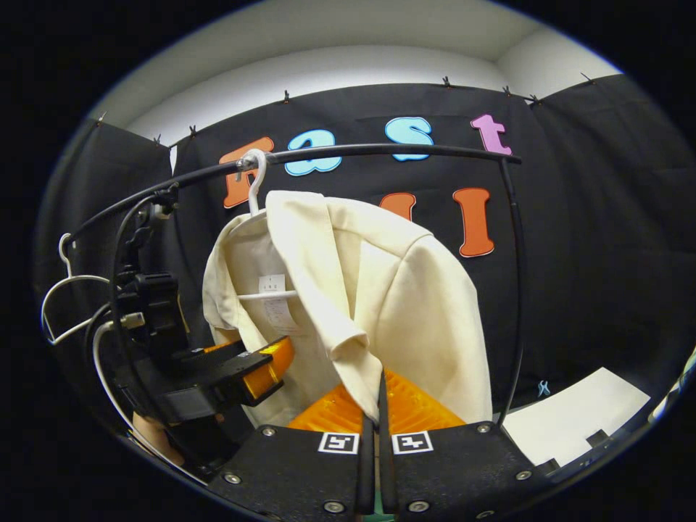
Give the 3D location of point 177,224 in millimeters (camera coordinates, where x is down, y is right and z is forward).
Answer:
(-204, -838, 876)

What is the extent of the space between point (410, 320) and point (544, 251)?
42.14 inches

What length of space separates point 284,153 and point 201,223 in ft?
3.09

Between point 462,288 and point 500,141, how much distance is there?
1107 millimetres

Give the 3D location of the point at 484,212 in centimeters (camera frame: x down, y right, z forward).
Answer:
(-23.5, 55.6, 80.5)

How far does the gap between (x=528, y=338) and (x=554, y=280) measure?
36.0 cm

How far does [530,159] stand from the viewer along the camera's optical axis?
2.460 feet

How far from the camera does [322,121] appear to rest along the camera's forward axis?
84.3 cm

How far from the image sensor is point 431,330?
0.15m

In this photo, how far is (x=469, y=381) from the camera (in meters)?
0.12

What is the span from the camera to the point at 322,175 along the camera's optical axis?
85.6 cm

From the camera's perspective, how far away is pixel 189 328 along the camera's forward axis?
0.82 m

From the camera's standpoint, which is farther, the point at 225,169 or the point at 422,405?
the point at 225,169

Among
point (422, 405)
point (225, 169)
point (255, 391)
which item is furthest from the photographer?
point (225, 169)

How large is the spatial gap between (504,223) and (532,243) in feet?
0.63

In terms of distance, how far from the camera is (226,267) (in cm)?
27.1

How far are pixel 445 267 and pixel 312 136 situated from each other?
3.147ft

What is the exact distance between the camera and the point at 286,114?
33.74 inches

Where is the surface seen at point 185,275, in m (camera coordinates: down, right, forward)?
(0.072, -0.768, 0.882)

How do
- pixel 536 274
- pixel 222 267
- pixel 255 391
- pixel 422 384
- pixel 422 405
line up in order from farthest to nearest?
1. pixel 536 274
2. pixel 222 267
3. pixel 422 384
4. pixel 255 391
5. pixel 422 405

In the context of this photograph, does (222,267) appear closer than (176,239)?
Yes

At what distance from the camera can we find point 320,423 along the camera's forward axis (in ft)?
0.27

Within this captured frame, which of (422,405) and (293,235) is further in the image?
(293,235)
